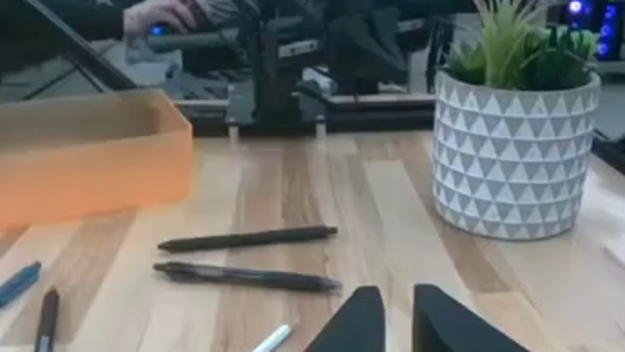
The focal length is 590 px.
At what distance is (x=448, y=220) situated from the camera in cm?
51.1

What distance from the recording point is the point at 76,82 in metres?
0.765

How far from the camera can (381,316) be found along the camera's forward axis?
89 mm

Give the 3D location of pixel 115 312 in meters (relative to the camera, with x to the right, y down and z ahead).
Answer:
(-0.133, 0.093, 0.401)

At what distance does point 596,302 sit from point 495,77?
18.3 centimetres

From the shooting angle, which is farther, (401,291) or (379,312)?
(401,291)

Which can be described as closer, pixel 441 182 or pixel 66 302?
pixel 66 302

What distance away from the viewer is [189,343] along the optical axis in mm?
368

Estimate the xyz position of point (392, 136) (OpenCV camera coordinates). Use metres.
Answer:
(0.100, -0.048, 0.735)

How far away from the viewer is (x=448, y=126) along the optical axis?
0.482m

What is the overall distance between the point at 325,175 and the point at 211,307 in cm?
25.3

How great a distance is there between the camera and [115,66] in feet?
2.343

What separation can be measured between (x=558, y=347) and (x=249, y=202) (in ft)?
1.021

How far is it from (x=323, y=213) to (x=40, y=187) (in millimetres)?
245

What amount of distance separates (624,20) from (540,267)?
4.837 metres

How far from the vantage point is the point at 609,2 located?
4.476 meters

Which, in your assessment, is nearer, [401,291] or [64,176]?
[401,291]

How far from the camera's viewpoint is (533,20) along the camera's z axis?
0.467 m

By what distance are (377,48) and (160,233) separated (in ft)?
0.843

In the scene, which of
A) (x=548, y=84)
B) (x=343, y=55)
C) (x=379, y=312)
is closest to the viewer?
(x=379, y=312)

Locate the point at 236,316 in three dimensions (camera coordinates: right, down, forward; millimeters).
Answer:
(-51, 95, 394)

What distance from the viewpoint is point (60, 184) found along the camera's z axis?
51.9cm

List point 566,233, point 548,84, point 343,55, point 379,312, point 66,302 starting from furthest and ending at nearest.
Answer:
point 343,55, point 566,233, point 548,84, point 66,302, point 379,312
